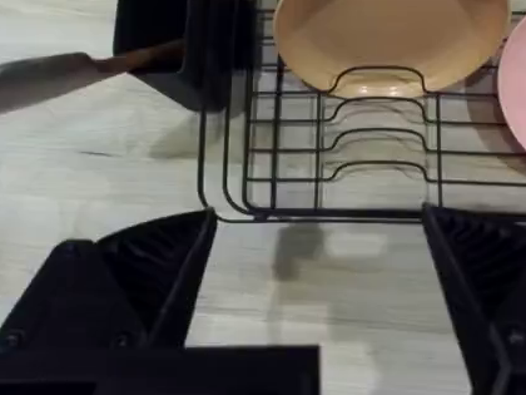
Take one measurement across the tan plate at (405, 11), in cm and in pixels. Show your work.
Actual size ≈ 17.6 cm
Edge pixels: (274, 26), (507, 26)
Size in the image = 507 − 274 = 233 px
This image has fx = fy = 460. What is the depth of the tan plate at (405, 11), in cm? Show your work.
Distance from the camera = focal length × actual size ÷ size in the image = 460 × 17.6 ÷ 233 = 34.7 cm
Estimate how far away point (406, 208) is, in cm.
41.8
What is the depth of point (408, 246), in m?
0.414
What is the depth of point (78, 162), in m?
0.436
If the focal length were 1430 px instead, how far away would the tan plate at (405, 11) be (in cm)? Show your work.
Distance from the camera = focal length × actual size ÷ size in the image = 1430 × 17.6 ÷ 233 = 108.0 cm
